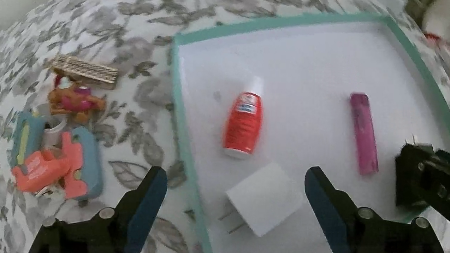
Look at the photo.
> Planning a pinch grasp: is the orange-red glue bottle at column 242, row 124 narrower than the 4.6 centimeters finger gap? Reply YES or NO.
YES
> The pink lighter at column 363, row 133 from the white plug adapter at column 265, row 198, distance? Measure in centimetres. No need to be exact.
~11 centimeters
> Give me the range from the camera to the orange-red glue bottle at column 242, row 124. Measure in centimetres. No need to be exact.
~17 centimeters
